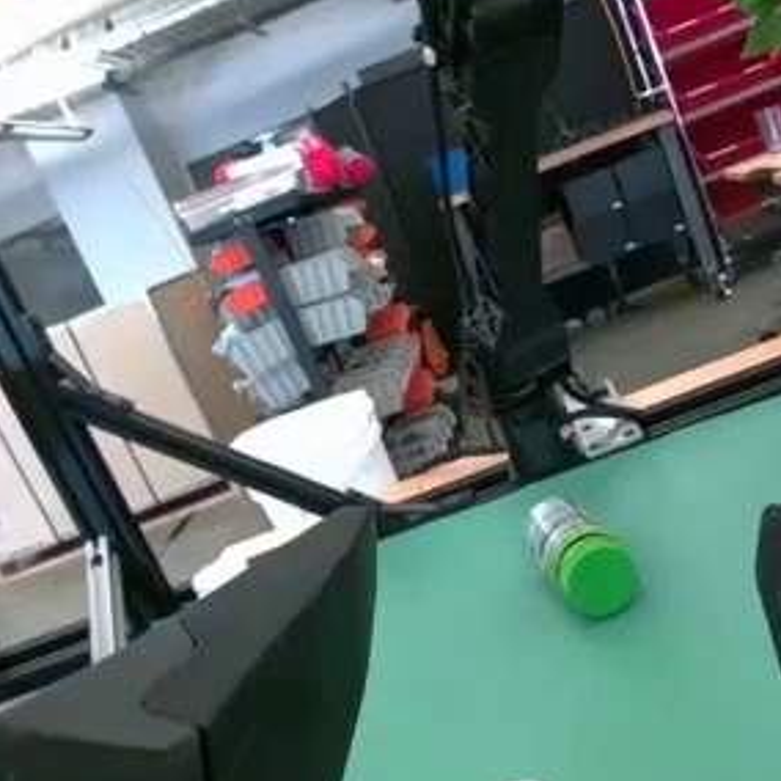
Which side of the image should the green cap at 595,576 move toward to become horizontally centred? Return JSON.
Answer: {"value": "left"}
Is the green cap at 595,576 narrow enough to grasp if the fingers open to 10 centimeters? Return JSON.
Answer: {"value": true}
